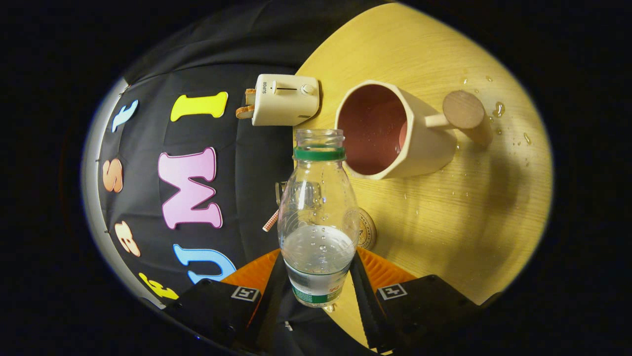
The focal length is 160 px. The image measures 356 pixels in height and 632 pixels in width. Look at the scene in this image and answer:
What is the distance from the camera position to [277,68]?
652mm

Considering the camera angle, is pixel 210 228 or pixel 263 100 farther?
pixel 210 228

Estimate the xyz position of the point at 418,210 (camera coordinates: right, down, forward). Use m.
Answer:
(0.120, 0.036, 0.170)

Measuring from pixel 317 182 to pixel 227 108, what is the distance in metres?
0.73

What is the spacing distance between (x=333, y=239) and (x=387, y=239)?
6.59 inches

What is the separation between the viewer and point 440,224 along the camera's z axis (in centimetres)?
13.8

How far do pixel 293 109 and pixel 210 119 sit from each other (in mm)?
481

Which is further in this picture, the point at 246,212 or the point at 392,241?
the point at 246,212

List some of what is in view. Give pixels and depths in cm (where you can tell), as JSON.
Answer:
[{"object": "wooden table", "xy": [459, 217]}, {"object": "clear plastic bottle", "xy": [318, 207]}, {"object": "cream cup", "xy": [395, 131], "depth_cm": 13.9}, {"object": "cream toaster", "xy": [285, 98], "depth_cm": 29.4}, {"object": "round coaster", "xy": [367, 228], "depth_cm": 25.1}]

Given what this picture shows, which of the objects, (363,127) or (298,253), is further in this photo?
(363,127)

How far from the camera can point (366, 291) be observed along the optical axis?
0.07m

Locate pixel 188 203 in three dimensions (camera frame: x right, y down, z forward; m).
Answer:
(-0.537, 0.090, 0.489)

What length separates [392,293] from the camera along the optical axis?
2.34 inches

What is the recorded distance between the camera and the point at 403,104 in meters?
0.07

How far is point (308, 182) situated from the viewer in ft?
0.30

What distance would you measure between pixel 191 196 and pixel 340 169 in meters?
0.67

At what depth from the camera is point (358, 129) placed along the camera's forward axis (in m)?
0.12

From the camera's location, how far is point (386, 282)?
0.08 metres
